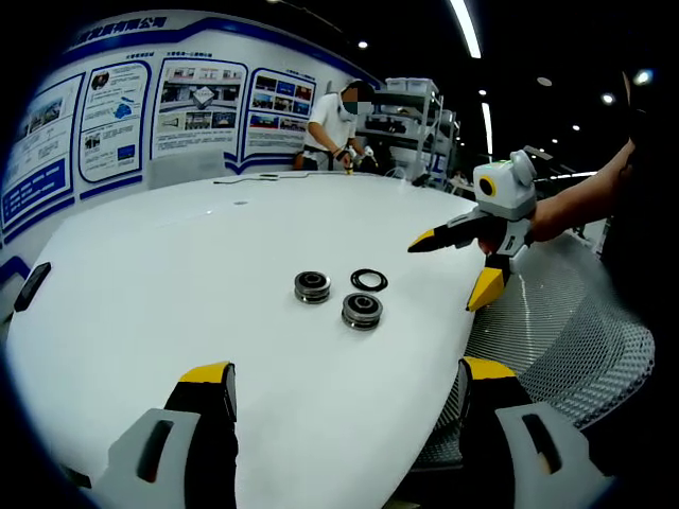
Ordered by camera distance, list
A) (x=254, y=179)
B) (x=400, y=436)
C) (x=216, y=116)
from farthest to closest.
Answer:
(x=216, y=116)
(x=254, y=179)
(x=400, y=436)

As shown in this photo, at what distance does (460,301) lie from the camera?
0.287m

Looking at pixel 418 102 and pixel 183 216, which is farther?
pixel 418 102

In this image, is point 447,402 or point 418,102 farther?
point 418,102

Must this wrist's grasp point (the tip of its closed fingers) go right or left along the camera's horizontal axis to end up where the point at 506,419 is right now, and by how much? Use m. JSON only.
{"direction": "right", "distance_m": 0.055}

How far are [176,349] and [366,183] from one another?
1185 millimetres

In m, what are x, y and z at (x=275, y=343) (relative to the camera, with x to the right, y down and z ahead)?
(-0.063, 0.076, 0.191)

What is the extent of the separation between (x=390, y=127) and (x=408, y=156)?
502mm

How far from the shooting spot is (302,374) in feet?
0.542

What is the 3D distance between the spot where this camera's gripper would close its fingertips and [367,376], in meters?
0.071

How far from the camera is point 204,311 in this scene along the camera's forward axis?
206 mm

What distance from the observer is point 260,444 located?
0.342ft

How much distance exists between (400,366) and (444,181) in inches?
160.93

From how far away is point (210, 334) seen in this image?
181 mm

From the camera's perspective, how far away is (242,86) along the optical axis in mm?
1616

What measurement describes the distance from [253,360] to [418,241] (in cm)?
26.0

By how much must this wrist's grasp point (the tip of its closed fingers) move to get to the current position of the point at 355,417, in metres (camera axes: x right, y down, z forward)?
(0.005, 0.057, 0.021)

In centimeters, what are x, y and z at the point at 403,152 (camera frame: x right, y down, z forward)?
(80.1, -145.6, 270.3)

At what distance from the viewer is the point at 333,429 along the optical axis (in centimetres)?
12.5

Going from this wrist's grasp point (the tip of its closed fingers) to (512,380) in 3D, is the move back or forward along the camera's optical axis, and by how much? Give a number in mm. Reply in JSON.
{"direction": "back", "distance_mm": 45}

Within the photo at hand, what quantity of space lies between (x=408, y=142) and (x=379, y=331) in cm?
295.2

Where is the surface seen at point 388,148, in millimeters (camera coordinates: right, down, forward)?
(614, -1530, 2777)

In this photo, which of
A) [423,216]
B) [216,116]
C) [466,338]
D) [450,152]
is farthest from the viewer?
[450,152]

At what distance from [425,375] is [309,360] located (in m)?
0.106

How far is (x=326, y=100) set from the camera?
137.2 centimetres

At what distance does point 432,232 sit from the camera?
11.97 inches

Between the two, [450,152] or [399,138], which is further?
[450,152]
